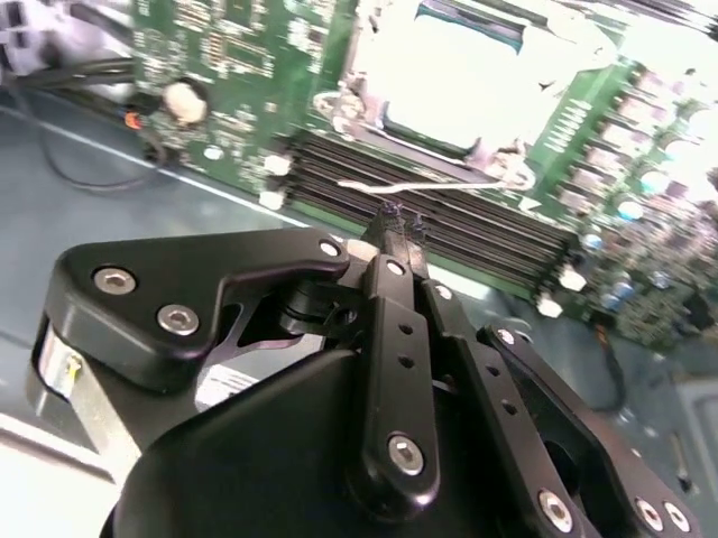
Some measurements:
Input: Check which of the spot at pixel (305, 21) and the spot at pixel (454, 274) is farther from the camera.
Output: spot at pixel (454, 274)
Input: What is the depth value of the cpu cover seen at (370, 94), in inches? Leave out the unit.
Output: 7.3
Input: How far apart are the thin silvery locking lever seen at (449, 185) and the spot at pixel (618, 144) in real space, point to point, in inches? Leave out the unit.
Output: 2.7
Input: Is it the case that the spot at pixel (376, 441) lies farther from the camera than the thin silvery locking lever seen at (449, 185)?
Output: No
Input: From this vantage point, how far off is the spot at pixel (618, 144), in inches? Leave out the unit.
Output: 6.8
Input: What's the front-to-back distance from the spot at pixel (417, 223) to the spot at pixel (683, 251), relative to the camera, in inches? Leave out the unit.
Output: 1.6
